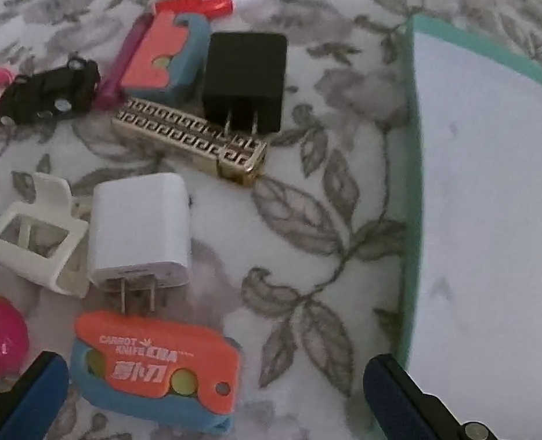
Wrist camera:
measured depth of pixel <209, 115> ... 17.1 cm
the orange carrot knife at pixel <158, 375> observed depth ... 12.0 cm
depth at the white charger at pixel <143, 239> ... 13.3 cm
lens-to-teal tray at pixel <415, 190> distance ... 15.3 cm
pixel <198, 259>-pixel <7, 396> closer to camera ... Pixel <7, 396>
pixel <403, 64> distance from viewpoint ... 21.0 cm
